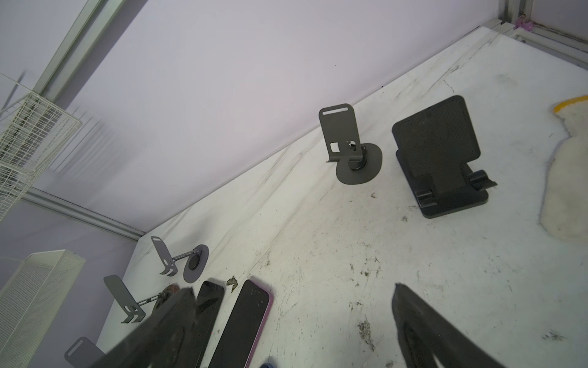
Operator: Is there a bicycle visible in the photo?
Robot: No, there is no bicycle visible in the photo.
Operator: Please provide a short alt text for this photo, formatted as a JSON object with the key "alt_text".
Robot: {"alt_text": "Several dark phone stands and two phone-like rectangular objects on a scuffed, pale marble-patterned surface beside a plain wall."}
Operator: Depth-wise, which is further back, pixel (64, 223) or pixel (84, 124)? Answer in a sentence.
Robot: Pixel (64, 223) sits farther back.
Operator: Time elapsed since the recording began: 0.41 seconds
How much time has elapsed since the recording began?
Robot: 0.41 seconds
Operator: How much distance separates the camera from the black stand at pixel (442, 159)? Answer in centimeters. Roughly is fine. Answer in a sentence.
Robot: The camera is 23 centimetres from the black stand at pixel (442, 159).
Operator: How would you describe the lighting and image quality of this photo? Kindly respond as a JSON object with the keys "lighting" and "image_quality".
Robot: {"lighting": "dim and fairly even", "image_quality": "somewhat soft, with the main objects still recognisable"}
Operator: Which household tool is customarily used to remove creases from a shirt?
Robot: A clothes iron
